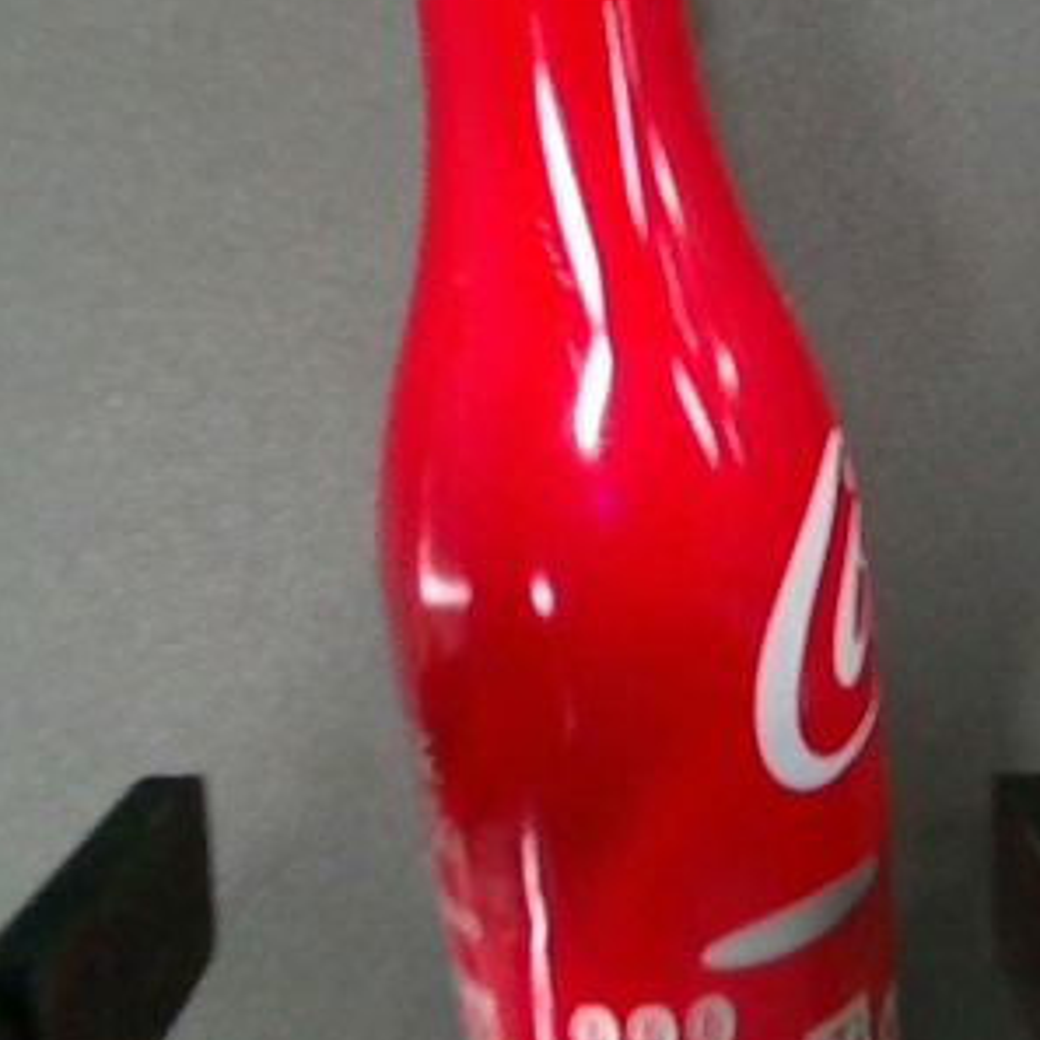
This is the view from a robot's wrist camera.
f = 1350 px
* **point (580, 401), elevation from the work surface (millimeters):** 38
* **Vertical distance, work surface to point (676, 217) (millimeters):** 30
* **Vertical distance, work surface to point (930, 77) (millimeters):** 0
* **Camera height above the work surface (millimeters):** 160
